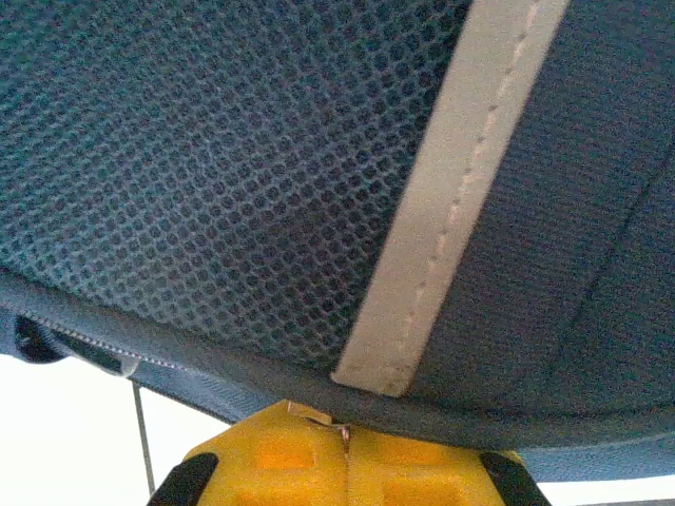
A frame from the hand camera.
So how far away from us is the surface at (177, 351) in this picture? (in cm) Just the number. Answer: 7.2
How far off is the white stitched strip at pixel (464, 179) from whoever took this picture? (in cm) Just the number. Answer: 6.1
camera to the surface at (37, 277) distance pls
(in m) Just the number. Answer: 0.077
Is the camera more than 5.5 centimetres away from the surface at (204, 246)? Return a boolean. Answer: True
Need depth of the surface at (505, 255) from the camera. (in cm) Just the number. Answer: 6.4
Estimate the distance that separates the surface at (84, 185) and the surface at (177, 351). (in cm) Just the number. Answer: 3.4
